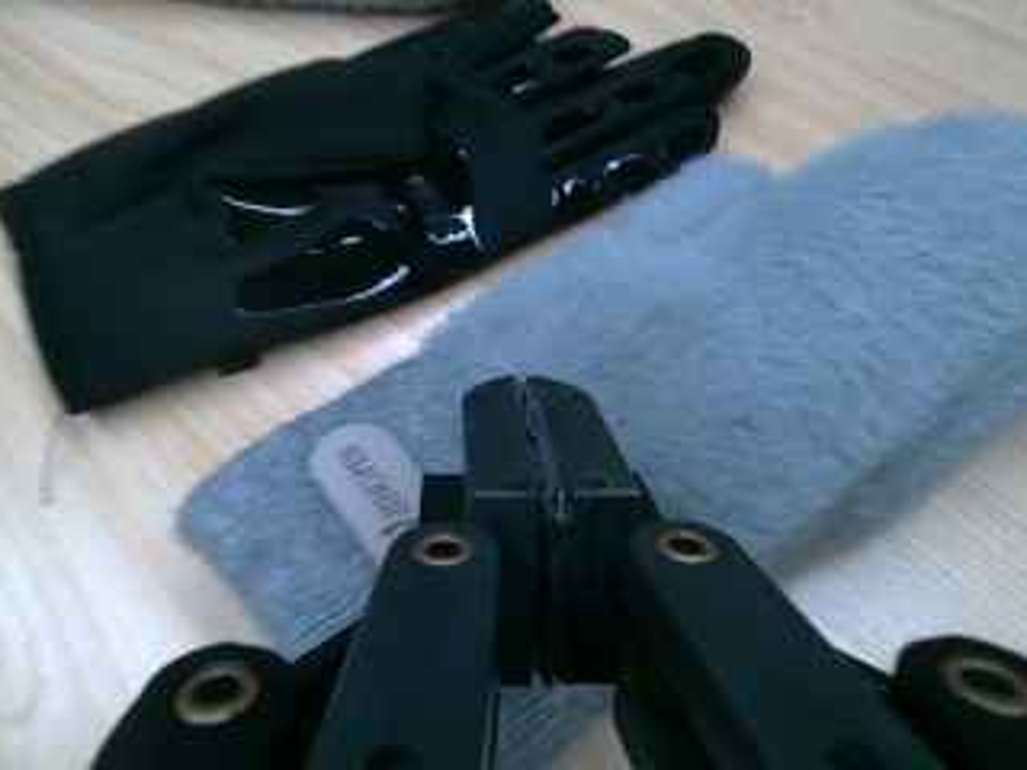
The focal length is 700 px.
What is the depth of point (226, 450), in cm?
16.9
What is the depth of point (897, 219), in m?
0.17
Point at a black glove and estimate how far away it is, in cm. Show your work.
Location: (303, 200)
Endpoints: (29, 308), (733, 39)
Apparent size = √((733 − 29)² + (308 − 39)²) = 754 px
Actual size ≈ 21.4 cm
Depth = focal length × actual size ÷ apparent size = 700 × 21.4 ÷ 754 = 19.9 cm
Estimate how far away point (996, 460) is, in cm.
16.2
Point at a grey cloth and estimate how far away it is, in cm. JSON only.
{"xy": [813, 325], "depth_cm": 15.4}
